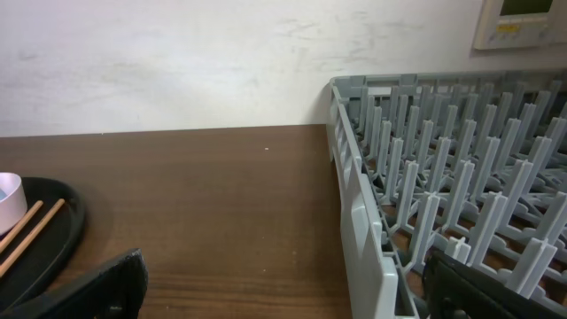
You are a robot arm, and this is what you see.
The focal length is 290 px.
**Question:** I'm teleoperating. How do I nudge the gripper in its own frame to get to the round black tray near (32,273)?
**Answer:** left 26.9 centimetres, then down 16.9 centimetres, then forward 15.4 centimetres

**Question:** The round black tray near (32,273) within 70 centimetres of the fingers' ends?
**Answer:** yes

